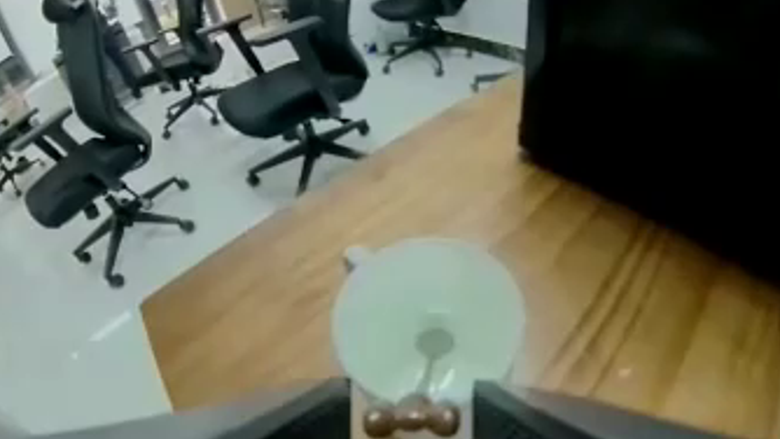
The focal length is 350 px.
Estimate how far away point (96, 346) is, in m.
1.079
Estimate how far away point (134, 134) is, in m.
1.229
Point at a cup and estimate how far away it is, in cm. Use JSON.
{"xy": [428, 314], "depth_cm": 14.2}
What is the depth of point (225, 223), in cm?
145.3
